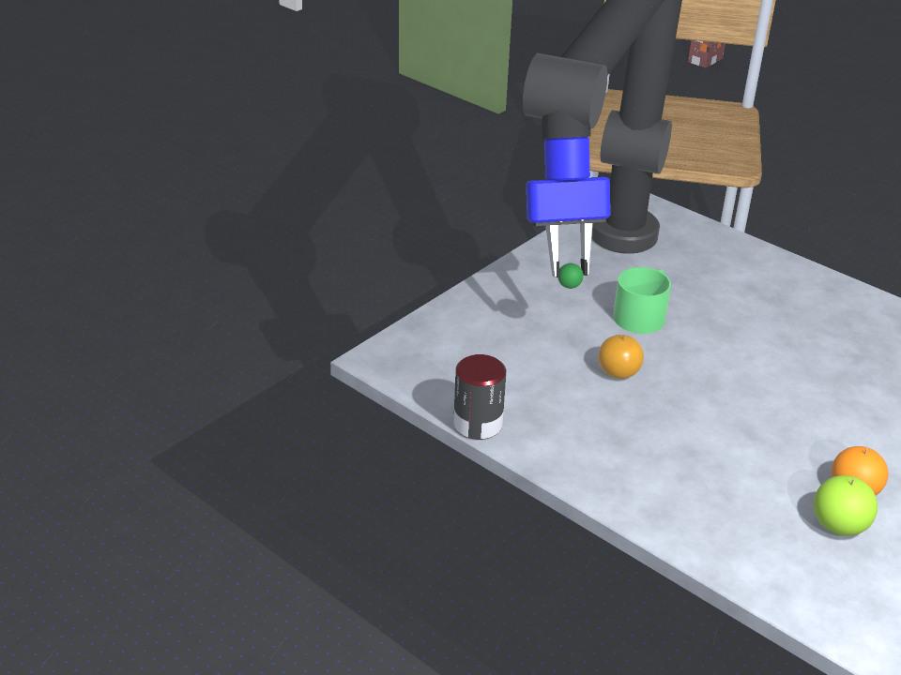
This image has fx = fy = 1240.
As for the ball at (571, 276) and the spot at pixel (138, 472), the farther away is the spot at pixel (138, 472).
In terms of distance to the camera, between the spot at pixel (628, 289) and the can at (479, 397) the larger belongs to the spot at pixel (628, 289).
Between the ball at (571, 276) and the spot at pixel (385, 73), the distance is 2.7 metres.
The photo places the mug at (642, 300) at a depth of 2.0 metres.
From the viewpoint of this photo, the spot at pixel (634, 270) is 2.1 metres away.
Relative to the camera, the spot at pixel (76, 382) sits at a depth of 3.0 metres.
The spot at pixel (44, 87) is at a depth of 4.3 metres.
